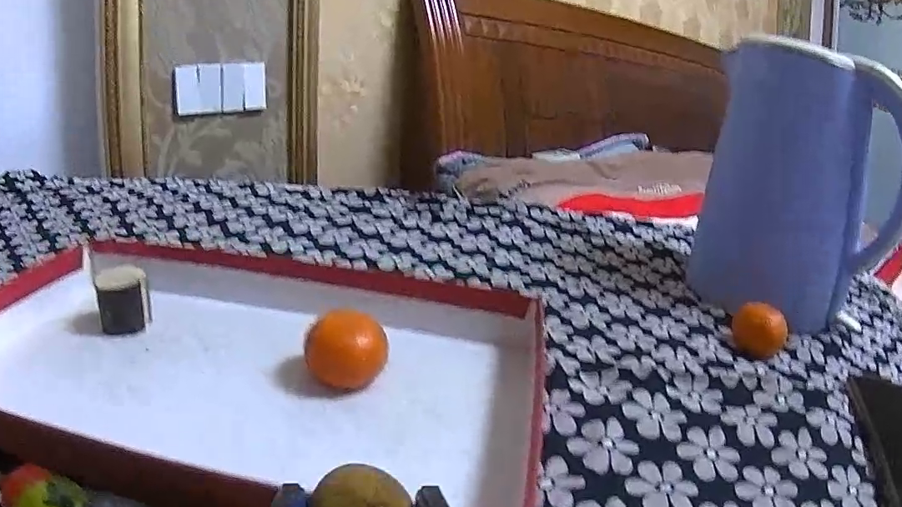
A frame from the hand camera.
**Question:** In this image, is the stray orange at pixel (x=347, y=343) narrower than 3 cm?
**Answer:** no

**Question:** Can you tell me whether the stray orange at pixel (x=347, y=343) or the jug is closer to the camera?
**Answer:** the stray orange

